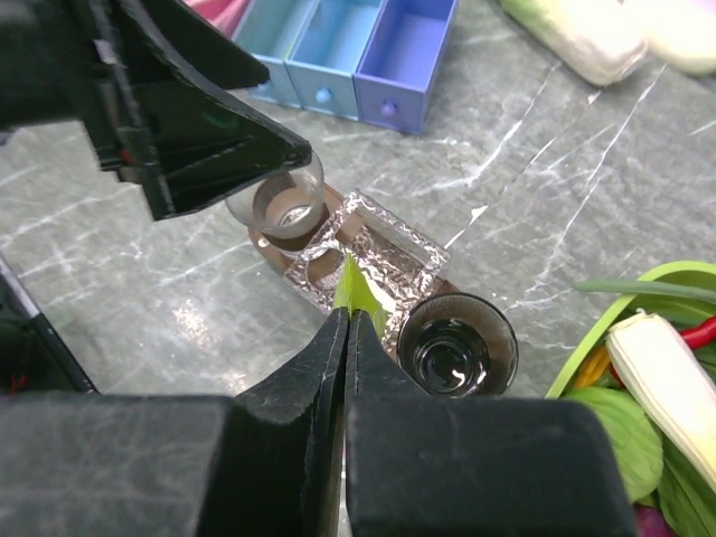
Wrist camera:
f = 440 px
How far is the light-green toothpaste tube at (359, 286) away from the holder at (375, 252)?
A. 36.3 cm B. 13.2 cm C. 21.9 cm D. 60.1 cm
C
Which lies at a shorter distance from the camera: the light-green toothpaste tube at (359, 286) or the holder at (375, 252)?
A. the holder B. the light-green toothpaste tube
B
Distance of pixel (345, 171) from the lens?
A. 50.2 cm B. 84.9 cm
A
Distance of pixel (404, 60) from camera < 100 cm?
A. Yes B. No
A
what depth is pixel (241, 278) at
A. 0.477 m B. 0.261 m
A
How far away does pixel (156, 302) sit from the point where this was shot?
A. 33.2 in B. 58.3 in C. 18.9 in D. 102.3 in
C
